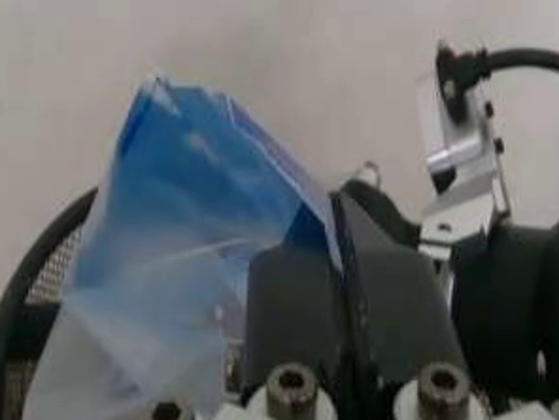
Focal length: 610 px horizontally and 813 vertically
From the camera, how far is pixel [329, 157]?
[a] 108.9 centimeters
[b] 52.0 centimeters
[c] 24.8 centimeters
b
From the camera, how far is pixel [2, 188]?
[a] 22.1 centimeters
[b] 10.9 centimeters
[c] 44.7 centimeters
c
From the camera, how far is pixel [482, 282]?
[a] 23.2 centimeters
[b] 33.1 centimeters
a
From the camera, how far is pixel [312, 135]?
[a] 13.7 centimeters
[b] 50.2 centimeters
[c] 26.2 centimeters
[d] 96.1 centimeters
b
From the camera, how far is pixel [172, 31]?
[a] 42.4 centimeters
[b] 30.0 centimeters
a
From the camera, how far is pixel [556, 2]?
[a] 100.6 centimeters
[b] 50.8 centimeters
b
